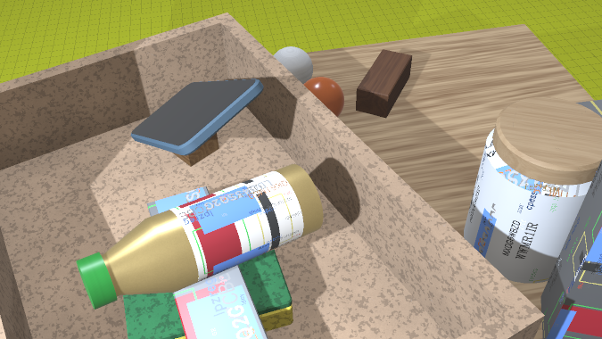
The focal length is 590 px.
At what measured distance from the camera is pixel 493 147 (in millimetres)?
373

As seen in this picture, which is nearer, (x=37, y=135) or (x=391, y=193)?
(x=391, y=193)

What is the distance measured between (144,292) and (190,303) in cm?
3.1

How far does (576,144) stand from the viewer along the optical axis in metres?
0.349

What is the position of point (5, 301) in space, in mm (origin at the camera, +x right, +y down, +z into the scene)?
(-177, 79, 349)

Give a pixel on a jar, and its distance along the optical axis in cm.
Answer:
[533, 184], 35.0 cm

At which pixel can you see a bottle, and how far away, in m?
(205, 236), 0.342 m

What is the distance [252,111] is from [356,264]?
19.5cm

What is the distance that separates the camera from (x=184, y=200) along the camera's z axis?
42.0 cm

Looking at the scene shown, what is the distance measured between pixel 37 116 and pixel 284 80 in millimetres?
213

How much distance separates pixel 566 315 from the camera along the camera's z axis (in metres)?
0.351

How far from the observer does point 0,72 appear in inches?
71.21

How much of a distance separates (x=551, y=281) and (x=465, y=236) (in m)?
0.067

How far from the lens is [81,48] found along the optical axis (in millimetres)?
1896

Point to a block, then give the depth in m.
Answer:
[383, 83], 0.542 m

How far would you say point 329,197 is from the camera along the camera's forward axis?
1.528ft

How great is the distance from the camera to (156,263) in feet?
1.086

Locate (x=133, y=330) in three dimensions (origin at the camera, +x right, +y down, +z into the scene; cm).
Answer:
(-10.2, 9.8, 35.7)

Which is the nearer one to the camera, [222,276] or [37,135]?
[222,276]
